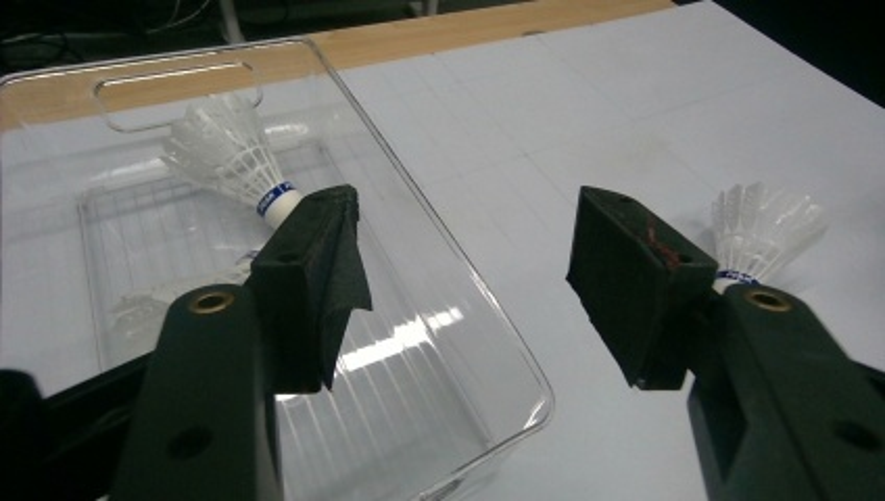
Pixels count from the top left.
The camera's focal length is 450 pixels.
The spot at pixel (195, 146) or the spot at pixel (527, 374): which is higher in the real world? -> the spot at pixel (527, 374)
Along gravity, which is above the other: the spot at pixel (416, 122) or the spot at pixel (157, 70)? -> the spot at pixel (157, 70)
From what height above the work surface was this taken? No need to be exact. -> 0.22 metres
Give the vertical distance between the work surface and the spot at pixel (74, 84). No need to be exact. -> 0.07 metres
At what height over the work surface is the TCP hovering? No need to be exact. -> 0.14 metres
